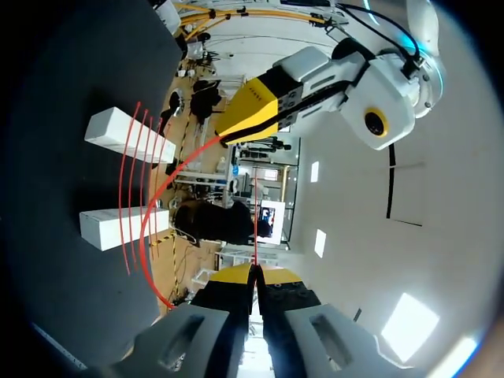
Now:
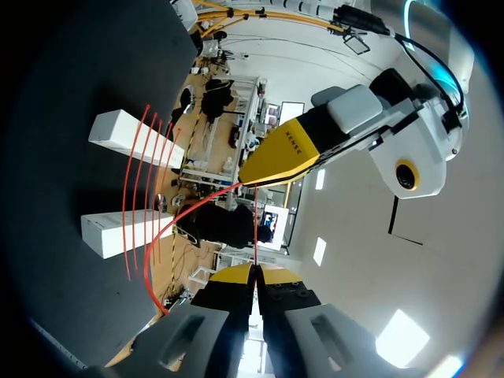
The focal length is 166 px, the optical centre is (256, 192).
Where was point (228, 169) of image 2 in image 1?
[222, 169]
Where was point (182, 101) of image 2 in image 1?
[171, 104]
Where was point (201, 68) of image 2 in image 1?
[188, 70]
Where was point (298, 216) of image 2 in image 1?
[295, 211]
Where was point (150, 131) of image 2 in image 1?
[142, 127]
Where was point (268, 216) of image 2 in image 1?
[265, 212]
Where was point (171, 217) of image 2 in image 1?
[166, 212]
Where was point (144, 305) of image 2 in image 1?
[146, 302]
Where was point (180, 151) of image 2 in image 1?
[171, 146]
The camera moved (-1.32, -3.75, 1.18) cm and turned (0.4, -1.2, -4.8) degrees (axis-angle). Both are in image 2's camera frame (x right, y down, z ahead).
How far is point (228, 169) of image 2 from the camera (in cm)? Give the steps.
Match in image 1: (222, 169)
Lens distortion: small
Without the rotation = (222, 169) rotated by (-0.4, 1.2, 4.8) degrees = (228, 168)
Parallax in y = 168 − 169 = -1 px, too small to triangulate
Depth by eye ≈ 393.0 cm
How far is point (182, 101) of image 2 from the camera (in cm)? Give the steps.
Match in image 1: (171, 104)
Lens distortion: too large to triangulate
Depth by eye ≈ 161.9 cm
